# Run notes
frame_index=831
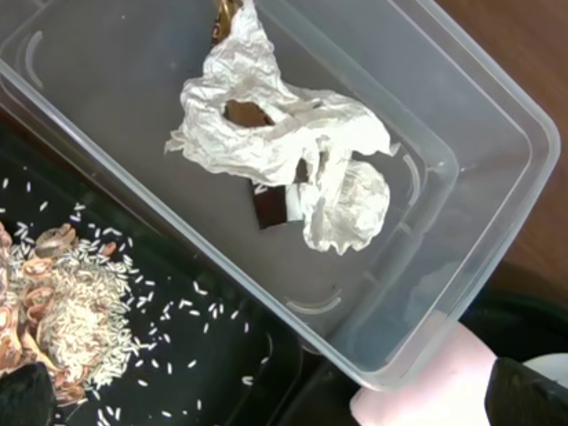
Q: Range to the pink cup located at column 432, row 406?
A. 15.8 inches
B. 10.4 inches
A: B
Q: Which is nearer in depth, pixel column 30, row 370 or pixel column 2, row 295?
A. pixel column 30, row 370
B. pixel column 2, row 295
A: A
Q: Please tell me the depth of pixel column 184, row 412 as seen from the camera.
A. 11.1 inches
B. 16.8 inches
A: A
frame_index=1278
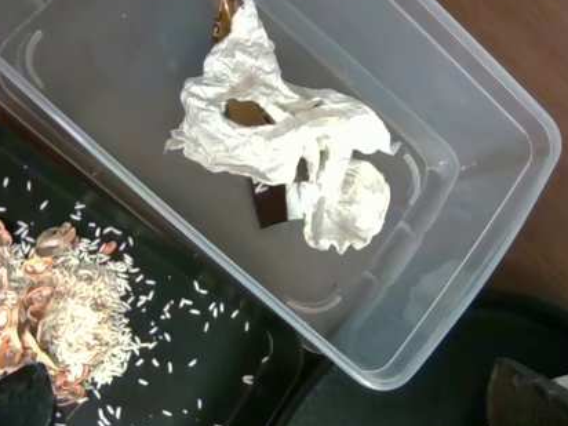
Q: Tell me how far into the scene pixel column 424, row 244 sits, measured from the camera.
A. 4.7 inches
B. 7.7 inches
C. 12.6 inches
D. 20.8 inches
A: C
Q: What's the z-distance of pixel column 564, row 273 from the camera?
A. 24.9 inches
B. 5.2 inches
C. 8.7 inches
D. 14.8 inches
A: D
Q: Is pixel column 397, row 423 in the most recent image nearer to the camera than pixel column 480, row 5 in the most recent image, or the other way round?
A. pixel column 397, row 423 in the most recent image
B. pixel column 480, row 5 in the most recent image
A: A
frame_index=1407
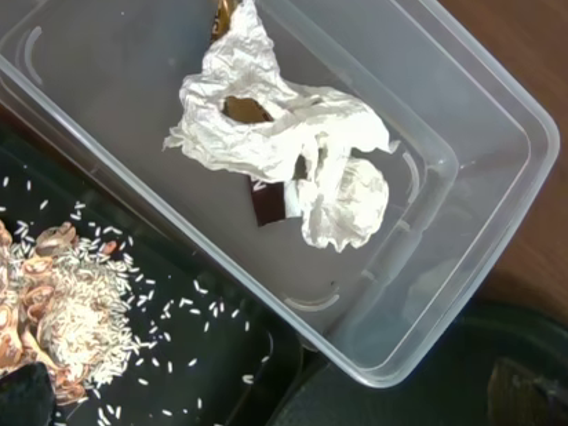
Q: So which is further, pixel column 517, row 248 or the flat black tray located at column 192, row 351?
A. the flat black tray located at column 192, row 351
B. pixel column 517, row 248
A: B
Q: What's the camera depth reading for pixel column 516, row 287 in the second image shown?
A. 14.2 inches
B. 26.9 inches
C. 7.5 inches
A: A
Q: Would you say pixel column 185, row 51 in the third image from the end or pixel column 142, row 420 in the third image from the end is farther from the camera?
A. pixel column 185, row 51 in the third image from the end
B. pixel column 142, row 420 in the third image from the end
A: A
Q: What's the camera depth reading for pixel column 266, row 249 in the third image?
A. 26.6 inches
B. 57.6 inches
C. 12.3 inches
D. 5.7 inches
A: C
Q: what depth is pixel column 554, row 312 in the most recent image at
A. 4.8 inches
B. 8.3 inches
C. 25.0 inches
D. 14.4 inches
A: D
